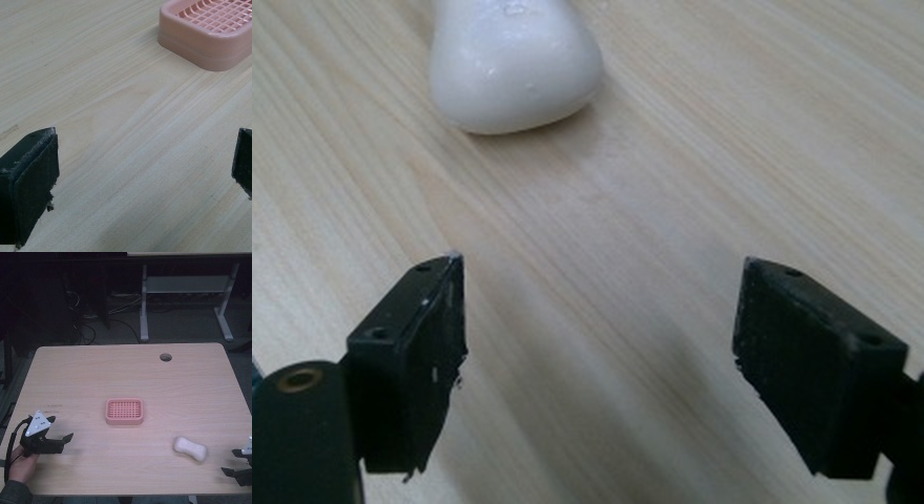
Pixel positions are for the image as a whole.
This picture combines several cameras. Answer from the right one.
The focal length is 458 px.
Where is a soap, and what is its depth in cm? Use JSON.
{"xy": [513, 60], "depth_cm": 12.5}
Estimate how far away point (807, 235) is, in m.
0.138
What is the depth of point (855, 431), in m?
0.068
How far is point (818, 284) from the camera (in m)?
0.082
